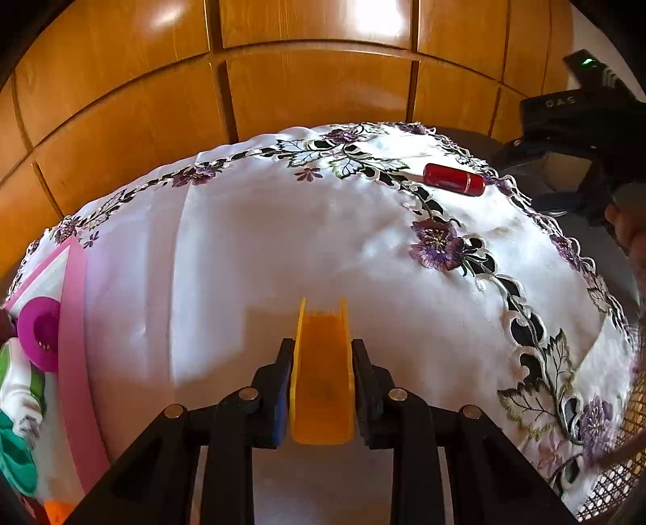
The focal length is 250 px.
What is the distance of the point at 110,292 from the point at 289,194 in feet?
0.60

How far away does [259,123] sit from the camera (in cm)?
36.1

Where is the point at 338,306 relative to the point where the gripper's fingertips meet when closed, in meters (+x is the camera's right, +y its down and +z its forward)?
(0.010, -0.021, 0.013)

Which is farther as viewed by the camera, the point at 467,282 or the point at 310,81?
the point at 310,81

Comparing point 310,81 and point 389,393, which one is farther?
point 310,81

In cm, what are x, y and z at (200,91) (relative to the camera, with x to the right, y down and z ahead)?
(-19.2, -30.3, 27.2)

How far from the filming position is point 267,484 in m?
0.08

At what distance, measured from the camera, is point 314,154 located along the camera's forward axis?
27.7 centimetres

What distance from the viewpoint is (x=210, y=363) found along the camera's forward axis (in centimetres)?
11.9

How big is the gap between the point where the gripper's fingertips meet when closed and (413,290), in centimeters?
6.9

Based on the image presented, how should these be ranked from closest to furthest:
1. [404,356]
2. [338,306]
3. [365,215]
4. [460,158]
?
[404,356]
[338,306]
[365,215]
[460,158]

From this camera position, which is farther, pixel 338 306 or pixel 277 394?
pixel 338 306

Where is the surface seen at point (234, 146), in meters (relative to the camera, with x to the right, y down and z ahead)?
(-0.128, -0.200, 0.310)

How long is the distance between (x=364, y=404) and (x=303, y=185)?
0.21 m

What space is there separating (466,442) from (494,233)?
8.04 inches

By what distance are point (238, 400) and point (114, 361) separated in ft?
0.37

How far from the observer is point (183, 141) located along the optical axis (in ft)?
1.06

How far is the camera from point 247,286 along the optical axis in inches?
6.04

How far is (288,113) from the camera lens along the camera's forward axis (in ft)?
1.20

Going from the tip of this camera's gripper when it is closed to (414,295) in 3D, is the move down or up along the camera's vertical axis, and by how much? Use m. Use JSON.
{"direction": "up", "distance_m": 0.026}

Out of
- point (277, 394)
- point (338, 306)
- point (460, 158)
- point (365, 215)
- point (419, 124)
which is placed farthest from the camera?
point (419, 124)

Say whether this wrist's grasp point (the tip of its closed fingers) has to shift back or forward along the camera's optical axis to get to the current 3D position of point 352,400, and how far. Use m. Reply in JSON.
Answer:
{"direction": "back", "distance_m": 0.043}

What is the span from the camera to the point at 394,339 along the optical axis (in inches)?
5.09

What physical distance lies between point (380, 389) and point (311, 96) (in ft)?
1.52

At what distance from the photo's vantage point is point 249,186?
23.0 centimetres

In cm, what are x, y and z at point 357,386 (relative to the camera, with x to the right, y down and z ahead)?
(1.3, 3.8, 8.6)

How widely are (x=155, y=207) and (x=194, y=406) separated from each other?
21.5 cm
